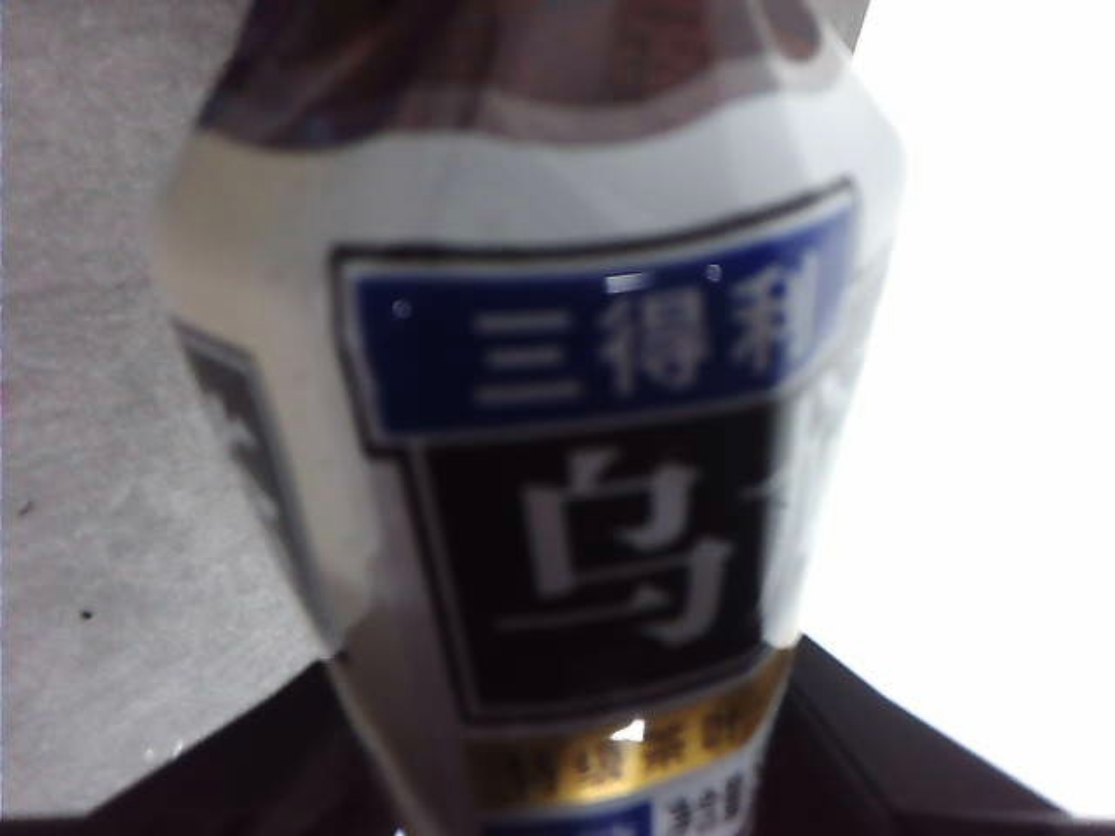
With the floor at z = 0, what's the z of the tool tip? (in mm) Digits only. 171
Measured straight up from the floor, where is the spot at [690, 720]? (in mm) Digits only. 201
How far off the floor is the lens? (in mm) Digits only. 207
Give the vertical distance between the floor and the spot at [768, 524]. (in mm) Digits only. 179
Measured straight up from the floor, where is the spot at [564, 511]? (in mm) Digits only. 189
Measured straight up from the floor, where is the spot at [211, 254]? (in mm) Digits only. 128
